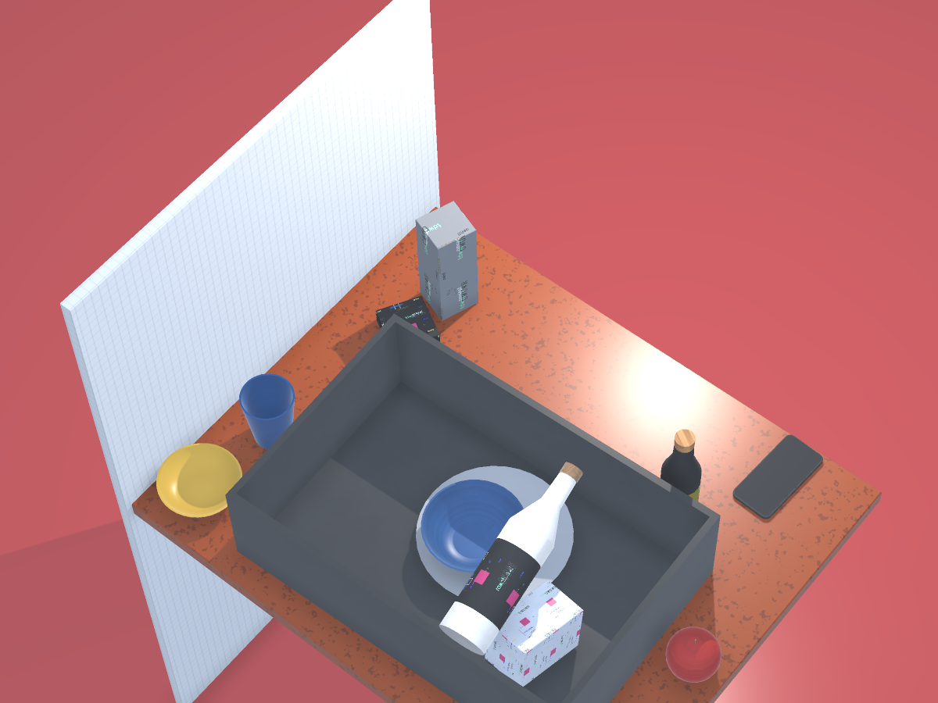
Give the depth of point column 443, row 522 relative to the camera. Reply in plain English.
The picture puts point column 443, row 522 at a depth of 3.54 metres.
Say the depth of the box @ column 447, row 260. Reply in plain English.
In this image, the depth of the box @ column 447, row 260 is roughly 3.64 metres.
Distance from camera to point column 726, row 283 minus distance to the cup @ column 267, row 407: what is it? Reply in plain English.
Point column 726, row 283 is more remote from the camera than the cup @ column 267, row 407 by 1.04 metres.
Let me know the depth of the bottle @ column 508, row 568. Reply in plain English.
Judging by eye, the bottle @ column 508, row 568 is 3.29 metres from the camera.
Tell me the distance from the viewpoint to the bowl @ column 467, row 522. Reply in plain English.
Looking through the camera, the bowl @ column 467, row 522 is about 3.55 metres away.
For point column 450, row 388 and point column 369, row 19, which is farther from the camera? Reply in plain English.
For point column 450, row 388 versus point column 369, row 19, the deeper object is point column 369, row 19.
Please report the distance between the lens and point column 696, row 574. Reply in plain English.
The estimated depth of point column 696, row 574 from the camera is 3.43 metres.
